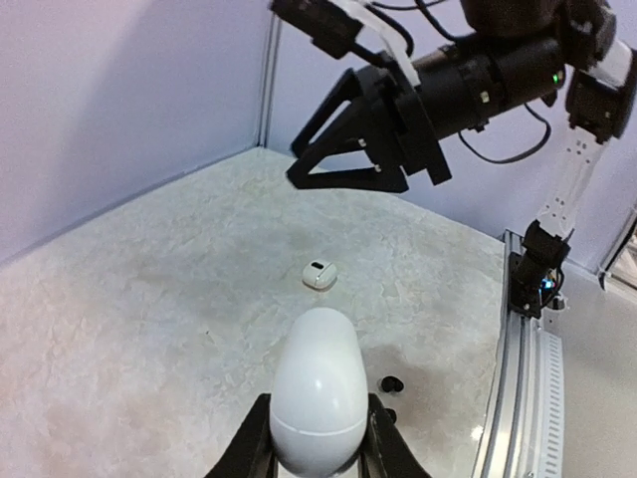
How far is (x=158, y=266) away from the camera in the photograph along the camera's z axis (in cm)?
47.7

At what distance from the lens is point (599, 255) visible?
64.3cm

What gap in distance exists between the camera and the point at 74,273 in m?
0.425

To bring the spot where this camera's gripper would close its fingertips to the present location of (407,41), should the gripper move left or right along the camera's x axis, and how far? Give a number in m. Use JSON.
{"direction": "right", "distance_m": 0.049}

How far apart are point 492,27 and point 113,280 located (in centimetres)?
52.1

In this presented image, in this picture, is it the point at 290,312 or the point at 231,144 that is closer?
the point at 290,312

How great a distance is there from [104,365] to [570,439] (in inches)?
23.67

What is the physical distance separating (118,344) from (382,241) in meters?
0.475

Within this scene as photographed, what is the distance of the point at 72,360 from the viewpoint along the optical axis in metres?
0.313

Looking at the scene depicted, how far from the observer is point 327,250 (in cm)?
58.1

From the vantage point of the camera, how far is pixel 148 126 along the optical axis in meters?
0.623

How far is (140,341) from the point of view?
1.195 ft

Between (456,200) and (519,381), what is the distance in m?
0.509

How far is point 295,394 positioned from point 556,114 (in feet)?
2.653

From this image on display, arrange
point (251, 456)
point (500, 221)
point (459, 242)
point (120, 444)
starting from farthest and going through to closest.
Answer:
point (500, 221) > point (459, 242) > point (120, 444) > point (251, 456)

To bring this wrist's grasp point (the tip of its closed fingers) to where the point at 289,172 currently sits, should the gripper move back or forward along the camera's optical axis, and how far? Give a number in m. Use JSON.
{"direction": "forward", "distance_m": 0.125}

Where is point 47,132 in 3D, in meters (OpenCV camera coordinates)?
(-0.445, -0.167, 0.423)

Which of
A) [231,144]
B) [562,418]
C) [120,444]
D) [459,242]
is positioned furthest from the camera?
[231,144]

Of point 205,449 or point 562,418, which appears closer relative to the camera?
point 205,449

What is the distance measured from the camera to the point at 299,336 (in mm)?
92

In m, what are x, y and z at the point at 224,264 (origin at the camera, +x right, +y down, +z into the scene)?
(-0.141, 0.047, 0.509)

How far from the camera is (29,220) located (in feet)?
1.459

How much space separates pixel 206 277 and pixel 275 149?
2.015 ft

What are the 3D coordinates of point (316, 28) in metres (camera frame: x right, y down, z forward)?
(0.000, -0.108, 0.156)

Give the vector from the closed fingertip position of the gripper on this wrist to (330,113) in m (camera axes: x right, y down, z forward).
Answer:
(0.010, -0.136, 0.132)

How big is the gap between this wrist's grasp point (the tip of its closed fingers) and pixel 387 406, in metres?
0.305

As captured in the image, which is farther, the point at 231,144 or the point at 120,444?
the point at 231,144
